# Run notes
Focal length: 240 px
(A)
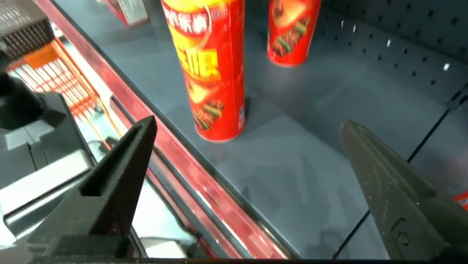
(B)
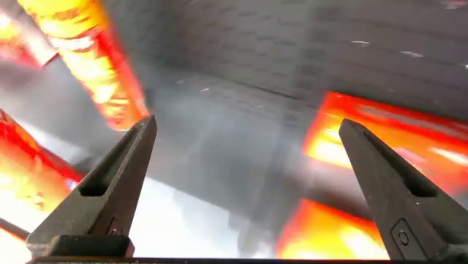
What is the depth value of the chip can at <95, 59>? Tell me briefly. 287mm from the camera.
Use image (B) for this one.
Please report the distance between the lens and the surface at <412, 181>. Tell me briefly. Maybe 83mm.
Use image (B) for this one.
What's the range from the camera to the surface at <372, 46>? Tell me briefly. Roughly 297mm from the viewpoint.
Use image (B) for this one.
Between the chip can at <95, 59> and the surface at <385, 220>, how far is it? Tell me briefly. About 321mm apart.
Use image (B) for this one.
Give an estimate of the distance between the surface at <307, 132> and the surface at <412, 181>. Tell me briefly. Roughly 328mm.
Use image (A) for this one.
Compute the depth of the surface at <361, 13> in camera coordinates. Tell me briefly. The depth is 367mm.
